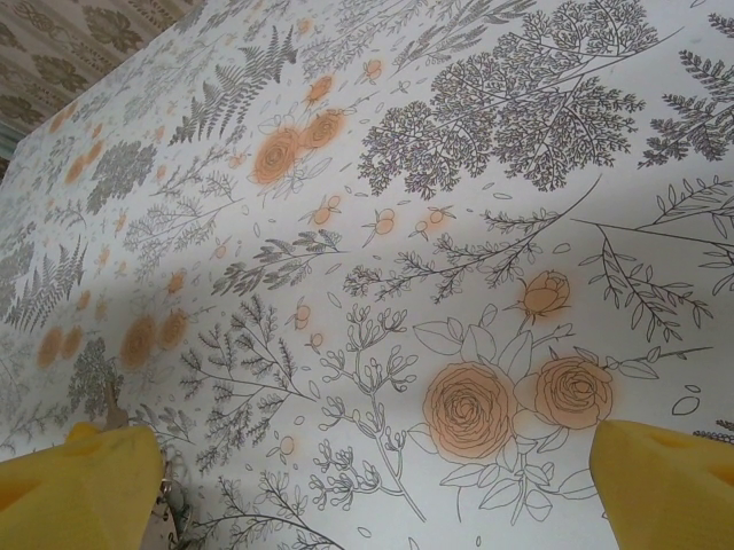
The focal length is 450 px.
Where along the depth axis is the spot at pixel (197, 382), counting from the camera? 28.1 centimeters.
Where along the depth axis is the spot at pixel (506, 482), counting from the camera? 16.6 centimeters.
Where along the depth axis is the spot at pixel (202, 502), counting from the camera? 24.4 centimeters.
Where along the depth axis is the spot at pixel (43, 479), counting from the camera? 6.9 centimeters.
